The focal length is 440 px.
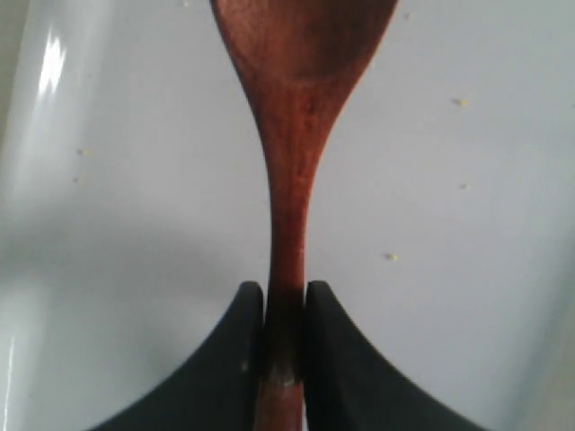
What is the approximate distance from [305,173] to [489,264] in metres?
0.074

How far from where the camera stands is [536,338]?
13.8cm

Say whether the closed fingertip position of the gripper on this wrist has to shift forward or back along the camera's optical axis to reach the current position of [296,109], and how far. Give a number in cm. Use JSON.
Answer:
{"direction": "back", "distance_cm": 2.6}

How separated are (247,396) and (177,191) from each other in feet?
0.258

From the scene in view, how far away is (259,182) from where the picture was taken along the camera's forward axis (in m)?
0.137

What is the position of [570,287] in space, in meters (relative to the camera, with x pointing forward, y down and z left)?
(0.135, 0.027, -0.086)

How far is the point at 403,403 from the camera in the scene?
6.7 centimetres

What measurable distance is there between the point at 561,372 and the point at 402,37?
0.114m

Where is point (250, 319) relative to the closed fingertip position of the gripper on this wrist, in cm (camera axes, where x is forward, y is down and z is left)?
(-2.6, -0.6, 0.7)

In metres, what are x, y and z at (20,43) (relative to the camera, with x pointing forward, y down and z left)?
(0.135, -0.046, 0.081)

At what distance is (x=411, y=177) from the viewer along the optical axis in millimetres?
133

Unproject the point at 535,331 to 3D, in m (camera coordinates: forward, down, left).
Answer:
(0.138, 0.042, -0.077)

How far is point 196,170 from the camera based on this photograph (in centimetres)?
13.8

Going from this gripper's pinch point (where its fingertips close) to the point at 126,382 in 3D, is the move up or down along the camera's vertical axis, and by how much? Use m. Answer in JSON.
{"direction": "down", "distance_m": 0.031}

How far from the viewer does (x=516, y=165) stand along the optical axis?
131 mm

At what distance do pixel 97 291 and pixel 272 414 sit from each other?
0.075 metres

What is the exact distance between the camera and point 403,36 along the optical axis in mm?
128

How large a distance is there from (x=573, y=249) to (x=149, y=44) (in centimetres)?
14.0

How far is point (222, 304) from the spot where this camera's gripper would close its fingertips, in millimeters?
31

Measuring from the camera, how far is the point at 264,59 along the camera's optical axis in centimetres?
9.2

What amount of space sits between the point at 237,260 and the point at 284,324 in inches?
1.74

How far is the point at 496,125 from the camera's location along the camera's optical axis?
0.426ft
